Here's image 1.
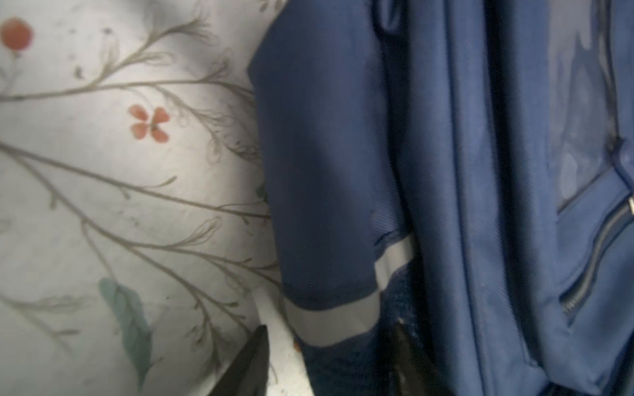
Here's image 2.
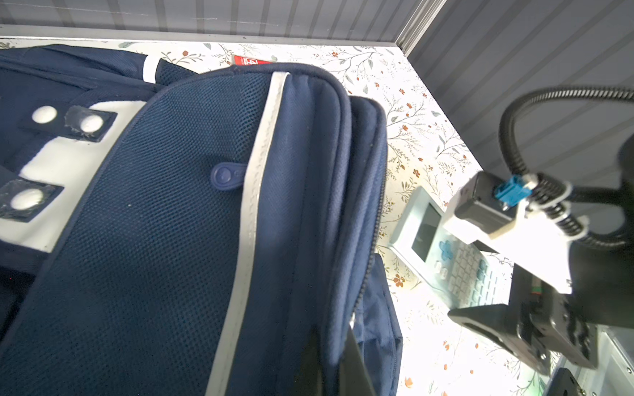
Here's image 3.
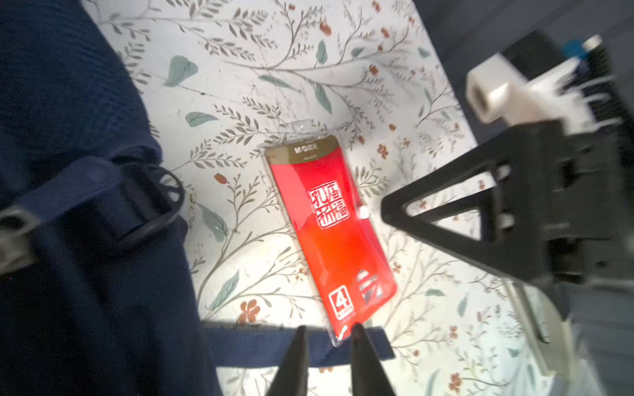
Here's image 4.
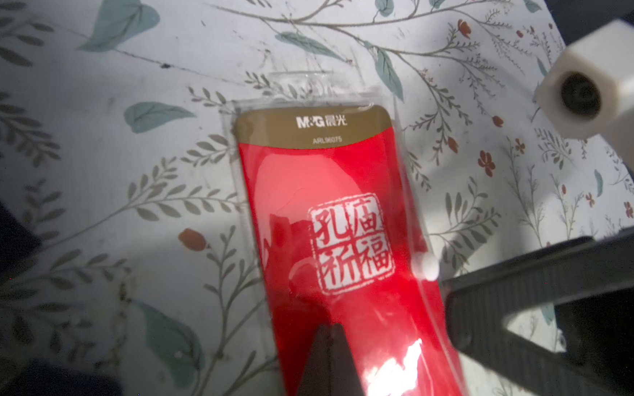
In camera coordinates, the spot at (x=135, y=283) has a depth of 8.5 centimeters.
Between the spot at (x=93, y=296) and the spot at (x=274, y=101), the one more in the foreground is the spot at (x=93, y=296).
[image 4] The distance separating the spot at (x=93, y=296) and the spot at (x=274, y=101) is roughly 9.6 centimeters.
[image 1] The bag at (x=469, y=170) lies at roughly 8.0 centimeters from the camera.
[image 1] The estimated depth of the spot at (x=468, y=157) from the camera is 7.9 centimeters.
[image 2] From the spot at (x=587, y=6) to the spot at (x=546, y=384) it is 60.0 centimeters.
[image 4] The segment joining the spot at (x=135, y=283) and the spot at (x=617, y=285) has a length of 14.0 centimeters.
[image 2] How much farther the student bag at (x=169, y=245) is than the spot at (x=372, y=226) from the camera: 3.8 centimeters.
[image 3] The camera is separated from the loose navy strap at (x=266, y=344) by 17.9 centimeters.
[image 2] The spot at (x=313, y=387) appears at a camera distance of 6.5 centimeters.
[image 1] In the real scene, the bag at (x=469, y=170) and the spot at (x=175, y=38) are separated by 11.1 centimeters, point to point.
